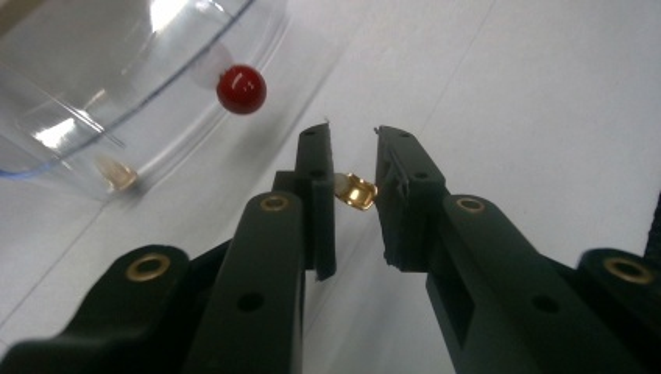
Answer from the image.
Would you say the red ball knob seen at (242, 84) is wider than 1.1 in?
a. Yes
b. No
Answer: b
How far does the red ball knob seen at (242, 84) lie from the point of view of this shot?
a. 2.2 in
b. 1.1 in
c. 0.5 in
d. 4.5 in
Answer: d
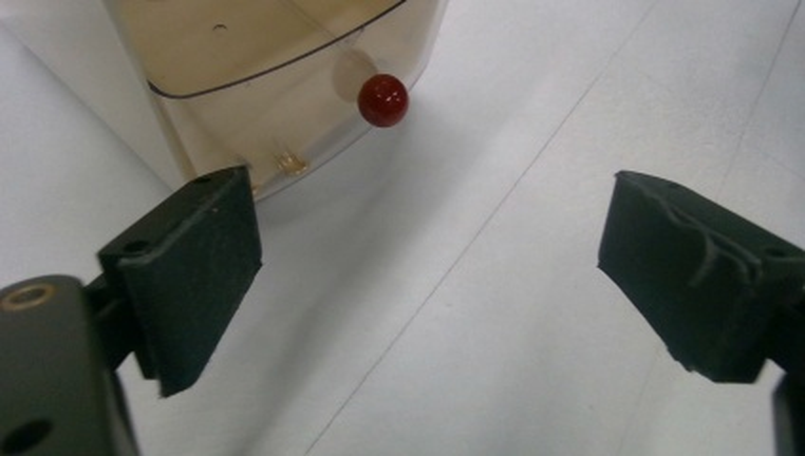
How far does the red ball knob seen at (384, 92) lie from the point of view of this shot?
a. 1.5 in
b. 5.2 in
c. 2.8 in
Answer: b
